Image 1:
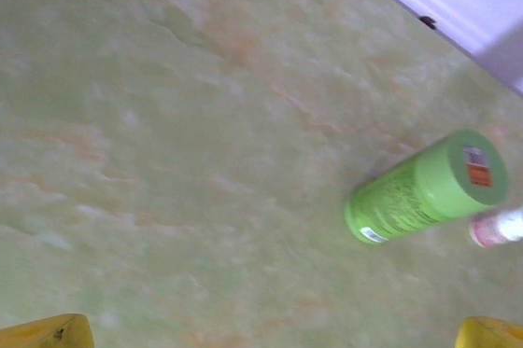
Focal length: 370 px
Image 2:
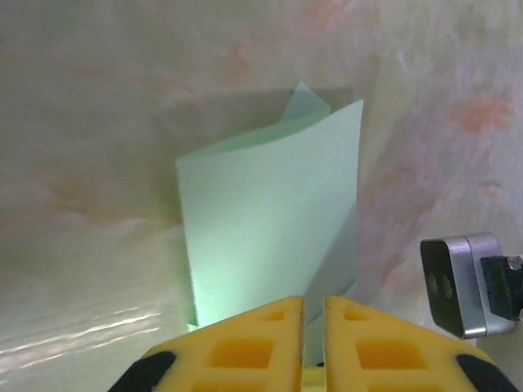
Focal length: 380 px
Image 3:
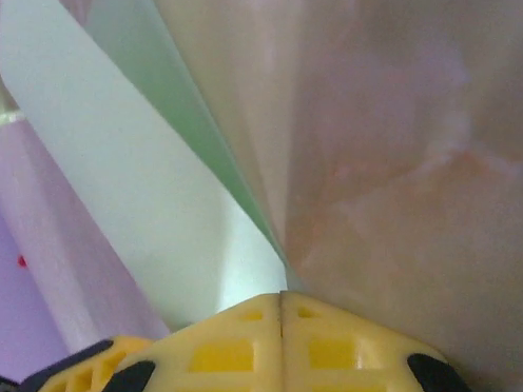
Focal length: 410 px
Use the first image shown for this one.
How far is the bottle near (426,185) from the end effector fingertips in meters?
0.160 meters

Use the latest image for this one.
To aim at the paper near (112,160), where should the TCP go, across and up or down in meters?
left 0.060 meters; up 0.007 meters

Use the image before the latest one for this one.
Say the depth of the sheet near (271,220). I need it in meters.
0.151 meters

